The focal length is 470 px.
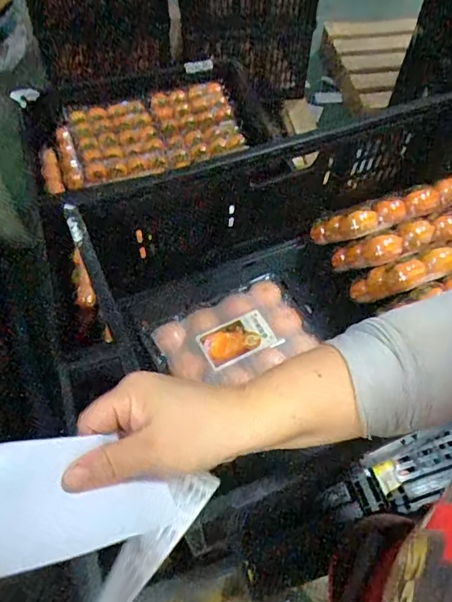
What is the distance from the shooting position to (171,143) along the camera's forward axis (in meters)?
1.33

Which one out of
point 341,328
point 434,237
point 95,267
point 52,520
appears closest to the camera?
point 52,520

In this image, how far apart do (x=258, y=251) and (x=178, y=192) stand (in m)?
0.18

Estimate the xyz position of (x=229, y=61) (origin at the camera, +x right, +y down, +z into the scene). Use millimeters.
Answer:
(13, -882, 1755)

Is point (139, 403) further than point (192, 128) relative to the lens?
No

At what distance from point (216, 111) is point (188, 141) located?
13.4 centimetres

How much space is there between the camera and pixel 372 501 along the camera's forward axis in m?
0.59

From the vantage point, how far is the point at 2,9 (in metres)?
2.28

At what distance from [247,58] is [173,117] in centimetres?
98.4

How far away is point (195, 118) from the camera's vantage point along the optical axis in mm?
1348

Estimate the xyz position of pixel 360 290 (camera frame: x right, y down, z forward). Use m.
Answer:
(0.200, -0.016, 0.696)

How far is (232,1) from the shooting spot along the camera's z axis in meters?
1.95

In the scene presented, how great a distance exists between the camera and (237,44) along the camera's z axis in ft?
7.03

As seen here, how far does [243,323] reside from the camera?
2.191 ft

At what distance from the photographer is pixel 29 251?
1036 mm

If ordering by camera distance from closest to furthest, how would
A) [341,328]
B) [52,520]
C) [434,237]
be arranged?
[52,520], [434,237], [341,328]

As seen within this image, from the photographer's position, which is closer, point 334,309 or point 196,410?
point 196,410

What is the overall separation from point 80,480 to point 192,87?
1328 millimetres

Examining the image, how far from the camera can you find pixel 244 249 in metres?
0.79

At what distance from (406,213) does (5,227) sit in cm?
118.8

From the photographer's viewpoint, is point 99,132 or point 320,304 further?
point 99,132

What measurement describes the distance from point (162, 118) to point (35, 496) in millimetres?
1225

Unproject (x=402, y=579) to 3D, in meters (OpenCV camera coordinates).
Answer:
(0.111, 0.176, 0.292)
